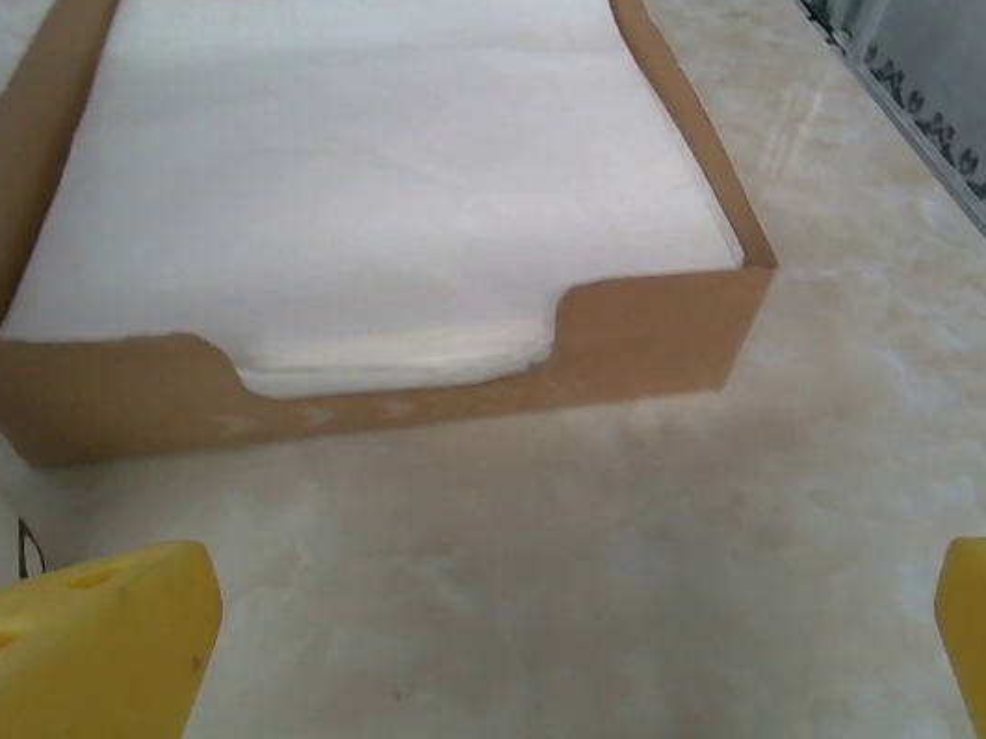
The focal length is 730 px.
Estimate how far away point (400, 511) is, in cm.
20.1
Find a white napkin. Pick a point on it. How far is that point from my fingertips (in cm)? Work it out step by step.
Where the fingertips would meet: pixel (580, 577), depth ≈ 9.3 cm
White napkin: pixel (359, 190), depth ≈ 22.3 cm
Ahead = object depth - fingertip depth = 22.3 - 9.3 = 13.0 cm
Right of the fingertips ≈ -6.7 cm
Down from the fingertips ≈ -6.9 cm
Total distance = √(ahead² + right² + down²) = √(13.0² + (-6.7)² + (-6.9)²) = 16.2 cm
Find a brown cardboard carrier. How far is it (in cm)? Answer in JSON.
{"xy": [635, 338], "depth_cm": 21.3}
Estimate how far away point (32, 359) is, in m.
0.162
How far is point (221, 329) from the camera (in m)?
0.186
